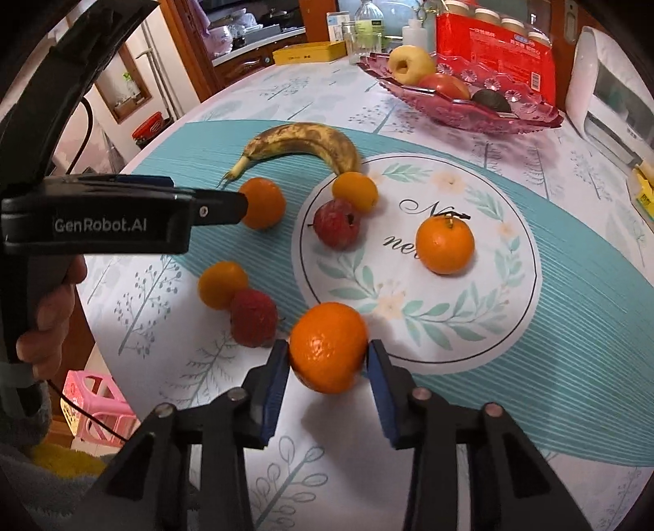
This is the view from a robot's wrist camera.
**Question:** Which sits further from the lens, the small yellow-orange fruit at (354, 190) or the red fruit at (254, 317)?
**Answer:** small yellow-orange fruit

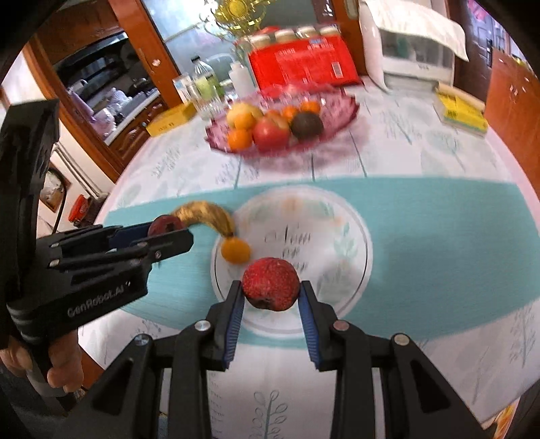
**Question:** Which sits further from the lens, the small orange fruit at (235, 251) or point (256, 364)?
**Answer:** small orange fruit at (235, 251)

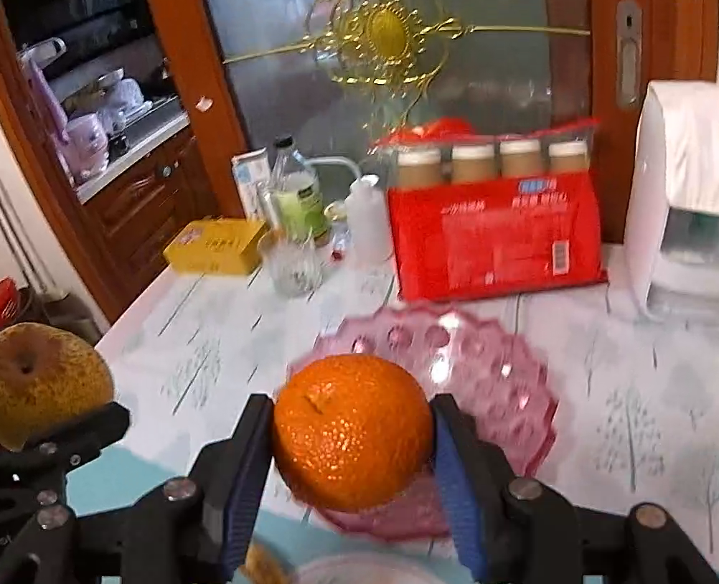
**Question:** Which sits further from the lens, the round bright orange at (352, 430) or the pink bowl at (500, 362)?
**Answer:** pink bowl

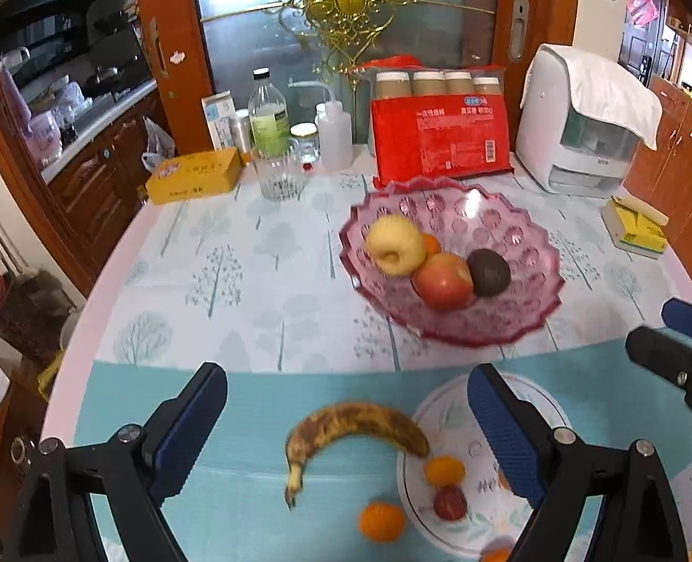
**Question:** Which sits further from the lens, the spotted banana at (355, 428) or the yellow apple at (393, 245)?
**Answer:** yellow apple

